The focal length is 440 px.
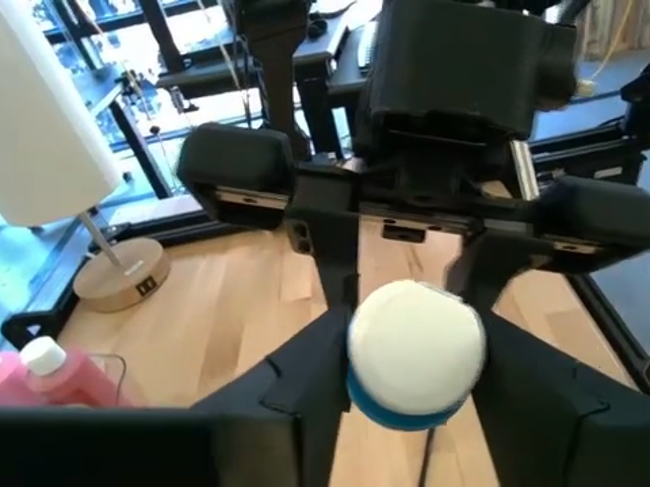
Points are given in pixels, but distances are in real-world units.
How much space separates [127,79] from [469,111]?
2358 millimetres

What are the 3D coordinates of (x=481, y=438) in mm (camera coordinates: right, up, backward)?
(150, -188, -405)

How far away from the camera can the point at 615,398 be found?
0.058m

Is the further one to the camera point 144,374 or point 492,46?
point 144,374

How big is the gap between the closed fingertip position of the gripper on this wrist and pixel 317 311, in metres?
0.488

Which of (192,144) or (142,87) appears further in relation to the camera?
(142,87)

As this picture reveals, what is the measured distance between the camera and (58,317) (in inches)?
27.01

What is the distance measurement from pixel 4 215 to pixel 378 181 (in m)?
0.613

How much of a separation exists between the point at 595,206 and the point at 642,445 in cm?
13.3

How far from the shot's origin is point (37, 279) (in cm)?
245.6

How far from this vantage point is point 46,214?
1.962 feet

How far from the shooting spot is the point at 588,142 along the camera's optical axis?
0.721 metres

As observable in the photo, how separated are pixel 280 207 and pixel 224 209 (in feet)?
0.083

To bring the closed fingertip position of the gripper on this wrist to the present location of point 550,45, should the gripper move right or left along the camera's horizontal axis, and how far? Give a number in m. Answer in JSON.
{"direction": "right", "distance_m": 0.044}

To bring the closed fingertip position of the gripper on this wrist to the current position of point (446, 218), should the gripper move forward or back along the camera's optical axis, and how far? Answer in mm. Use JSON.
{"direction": "forward", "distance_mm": 72}

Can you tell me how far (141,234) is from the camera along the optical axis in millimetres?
830

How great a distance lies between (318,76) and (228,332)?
69.9 cm

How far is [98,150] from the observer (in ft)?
1.977

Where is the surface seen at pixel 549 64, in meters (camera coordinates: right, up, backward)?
(0.064, 0.051, -0.120)

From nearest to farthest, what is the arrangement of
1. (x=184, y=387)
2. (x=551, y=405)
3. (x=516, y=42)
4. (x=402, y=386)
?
(x=551, y=405)
(x=402, y=386)
(x=516, y=42)
(x=184, y=387)

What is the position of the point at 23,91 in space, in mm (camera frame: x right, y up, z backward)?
(-335, 170, -519)

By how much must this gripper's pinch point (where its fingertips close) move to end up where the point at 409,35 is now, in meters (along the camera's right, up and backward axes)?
(0.004, 0.078, -0.012)

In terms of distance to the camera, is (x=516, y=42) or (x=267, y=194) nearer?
(x=516, y=42)

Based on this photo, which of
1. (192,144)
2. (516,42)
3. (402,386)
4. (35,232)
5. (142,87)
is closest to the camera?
(402,386)

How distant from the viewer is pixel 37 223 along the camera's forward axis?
60.4 cm

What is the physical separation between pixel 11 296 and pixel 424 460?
260.4 centimetres

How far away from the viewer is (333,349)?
8.5 cm
